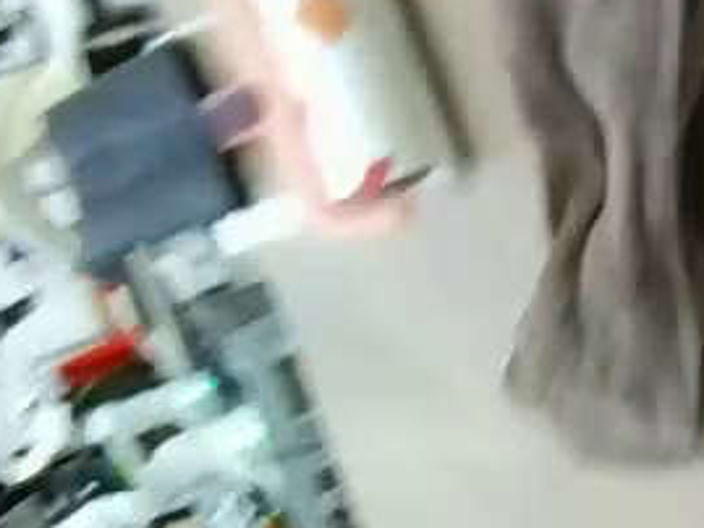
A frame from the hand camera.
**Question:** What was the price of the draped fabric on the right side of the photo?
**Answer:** The price of the fabric cannot be determined from the photo.

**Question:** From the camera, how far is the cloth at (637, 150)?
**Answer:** It's roughly 22.4 cm from the lens.

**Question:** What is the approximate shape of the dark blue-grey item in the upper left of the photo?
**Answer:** Roughly rectangular

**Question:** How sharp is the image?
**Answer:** Noticeably blurred

